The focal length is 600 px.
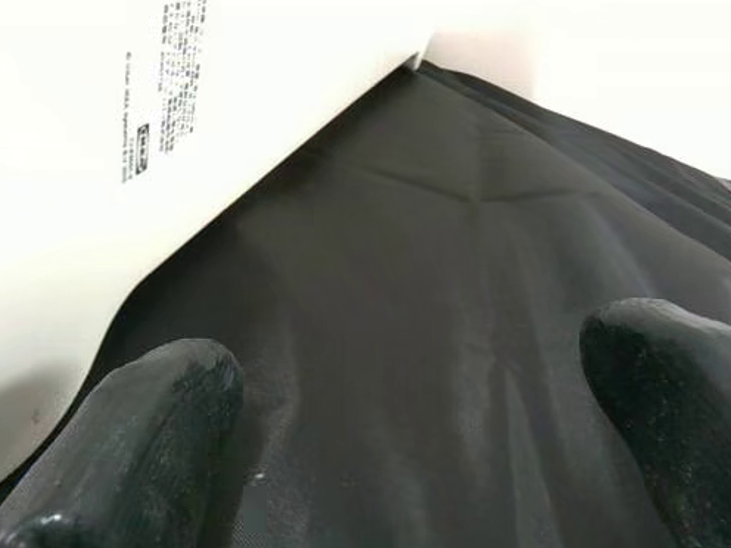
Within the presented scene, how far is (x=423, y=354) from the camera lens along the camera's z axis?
5.92 inches

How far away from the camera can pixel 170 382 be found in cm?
7.6

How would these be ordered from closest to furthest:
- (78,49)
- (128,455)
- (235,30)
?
(128,455) < (78,49) < (235,30)

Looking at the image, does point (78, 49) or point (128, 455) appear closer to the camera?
point (128, 455)

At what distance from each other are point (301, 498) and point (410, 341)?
5.7 centimetres

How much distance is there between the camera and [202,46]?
0.387ft

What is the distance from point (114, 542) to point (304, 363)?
0.080m

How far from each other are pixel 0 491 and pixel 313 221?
0.108 m

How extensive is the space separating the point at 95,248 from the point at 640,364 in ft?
0.304

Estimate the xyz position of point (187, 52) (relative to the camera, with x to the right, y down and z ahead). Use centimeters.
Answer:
(-3.4, -4.2, 11.4)

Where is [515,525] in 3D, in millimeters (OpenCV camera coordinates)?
(28, 47, 111)

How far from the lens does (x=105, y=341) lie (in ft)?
0.411

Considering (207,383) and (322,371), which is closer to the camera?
(207,383)

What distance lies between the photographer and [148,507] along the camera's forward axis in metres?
0.065

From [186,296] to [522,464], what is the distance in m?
0.085

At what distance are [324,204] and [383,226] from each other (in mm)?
21

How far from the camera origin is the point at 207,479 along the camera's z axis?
0.267ft

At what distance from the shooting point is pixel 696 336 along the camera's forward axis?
7.5 centimetres

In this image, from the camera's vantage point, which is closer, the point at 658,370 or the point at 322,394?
the point at 658,370

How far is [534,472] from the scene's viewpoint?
0.123m

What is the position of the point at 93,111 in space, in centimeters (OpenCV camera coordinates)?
(-4.3, -2.6, 9.5)

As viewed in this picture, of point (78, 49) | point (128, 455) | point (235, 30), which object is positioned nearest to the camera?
point (128, 455)

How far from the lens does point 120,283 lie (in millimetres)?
120
